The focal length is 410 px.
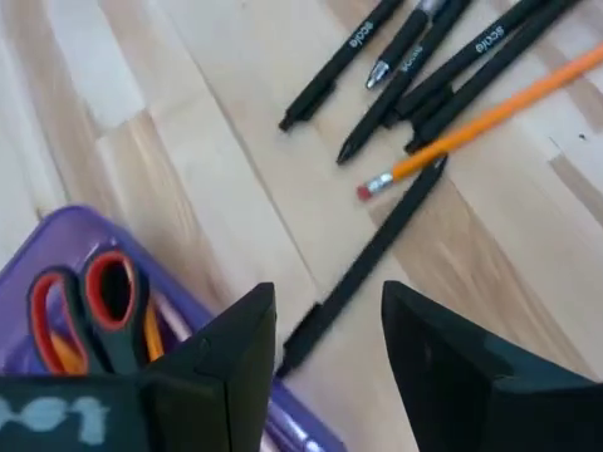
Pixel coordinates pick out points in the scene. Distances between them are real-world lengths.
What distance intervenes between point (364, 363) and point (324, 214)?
82 millimetres

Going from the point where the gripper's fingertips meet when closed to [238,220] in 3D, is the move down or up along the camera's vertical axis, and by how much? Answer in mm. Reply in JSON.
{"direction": "up", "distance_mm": 23}

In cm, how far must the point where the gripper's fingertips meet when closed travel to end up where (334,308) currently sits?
10.3

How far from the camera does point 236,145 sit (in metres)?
0.25

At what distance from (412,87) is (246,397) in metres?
0.21

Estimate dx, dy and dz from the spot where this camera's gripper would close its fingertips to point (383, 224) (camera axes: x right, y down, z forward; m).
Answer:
(0.035, -0.021, 0.105)

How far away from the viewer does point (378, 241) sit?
0.21 meters

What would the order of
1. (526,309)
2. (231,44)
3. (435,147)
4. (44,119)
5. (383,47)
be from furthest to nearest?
1. (44,119)
2. (231,44)
3. (383,47)
4. (435,147)
5. (526,309)

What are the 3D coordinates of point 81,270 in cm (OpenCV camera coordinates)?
(-12.6, 2.6, 22.9)

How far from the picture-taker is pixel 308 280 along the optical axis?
22.1 cm

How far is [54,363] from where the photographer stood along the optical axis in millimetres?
224

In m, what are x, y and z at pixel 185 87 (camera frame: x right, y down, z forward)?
(-0.079, -0.094, 0.276)

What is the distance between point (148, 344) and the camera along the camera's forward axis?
0.21 meters

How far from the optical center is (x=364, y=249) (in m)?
0.21

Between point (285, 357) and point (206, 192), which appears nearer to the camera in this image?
point (285, 357)

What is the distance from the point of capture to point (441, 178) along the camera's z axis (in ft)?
0.71

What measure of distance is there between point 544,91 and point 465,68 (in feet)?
0.14

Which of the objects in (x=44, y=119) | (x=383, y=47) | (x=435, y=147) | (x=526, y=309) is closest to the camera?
(x=526, y=309)

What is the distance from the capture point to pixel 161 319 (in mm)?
224

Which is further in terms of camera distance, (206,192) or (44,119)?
(44,119)

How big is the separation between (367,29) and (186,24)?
5.23 inches

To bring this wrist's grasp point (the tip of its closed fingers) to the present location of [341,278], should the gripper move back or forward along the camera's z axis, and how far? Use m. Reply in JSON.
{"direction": "forward", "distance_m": 0.107}

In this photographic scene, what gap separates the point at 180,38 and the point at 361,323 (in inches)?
9.14

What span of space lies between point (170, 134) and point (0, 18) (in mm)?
223

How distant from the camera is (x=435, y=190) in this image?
21.7 centimetres

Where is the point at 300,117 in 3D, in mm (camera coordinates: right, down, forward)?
(0, -65, 244)
